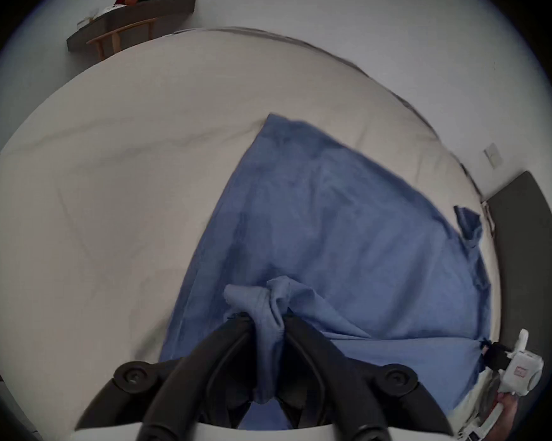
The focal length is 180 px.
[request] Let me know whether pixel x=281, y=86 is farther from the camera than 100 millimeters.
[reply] Yes
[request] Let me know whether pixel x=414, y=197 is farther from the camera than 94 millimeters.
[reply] Yes
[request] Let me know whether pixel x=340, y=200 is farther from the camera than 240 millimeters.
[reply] No
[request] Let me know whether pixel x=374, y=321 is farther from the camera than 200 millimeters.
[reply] No
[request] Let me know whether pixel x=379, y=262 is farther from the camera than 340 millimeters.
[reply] No
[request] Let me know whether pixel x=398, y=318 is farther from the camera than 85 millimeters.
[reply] Yes
